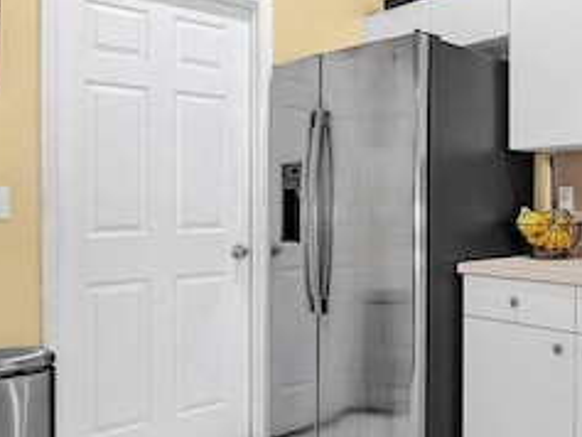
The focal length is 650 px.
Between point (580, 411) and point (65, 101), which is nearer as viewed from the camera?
point (580, 411)

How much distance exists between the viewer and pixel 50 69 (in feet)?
9.01

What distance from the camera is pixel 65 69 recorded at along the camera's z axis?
284 centimetres

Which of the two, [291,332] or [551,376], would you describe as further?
[291,332]

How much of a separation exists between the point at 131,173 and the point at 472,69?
1515 mm

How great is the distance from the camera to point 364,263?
2697 millimetres

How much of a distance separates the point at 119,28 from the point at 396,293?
5.32 feet

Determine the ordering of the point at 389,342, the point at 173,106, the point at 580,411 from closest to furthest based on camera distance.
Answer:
the point at 580,411, the point at 389,342, the point at 173,106

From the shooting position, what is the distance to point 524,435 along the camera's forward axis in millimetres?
2307

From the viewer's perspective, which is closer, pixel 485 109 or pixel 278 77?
pixel 485 109

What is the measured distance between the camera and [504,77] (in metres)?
2.74

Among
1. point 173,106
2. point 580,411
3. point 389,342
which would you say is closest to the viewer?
point 580,411

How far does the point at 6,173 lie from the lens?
8.82ft

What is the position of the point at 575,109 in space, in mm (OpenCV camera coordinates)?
(1129, -433, 2383)

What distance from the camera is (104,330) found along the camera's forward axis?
2.96 meters

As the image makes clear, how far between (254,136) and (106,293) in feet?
3.15

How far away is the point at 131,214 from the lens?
9.81 feet

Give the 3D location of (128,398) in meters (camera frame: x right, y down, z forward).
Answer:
(-0.64, 0.77, 3.02)

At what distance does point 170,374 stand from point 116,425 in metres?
0.29

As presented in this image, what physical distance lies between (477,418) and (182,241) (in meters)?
1.51

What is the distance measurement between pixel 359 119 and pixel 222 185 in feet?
2.67

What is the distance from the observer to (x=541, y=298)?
2230mm

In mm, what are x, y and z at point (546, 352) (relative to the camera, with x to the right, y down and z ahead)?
(927, 485, 2219)
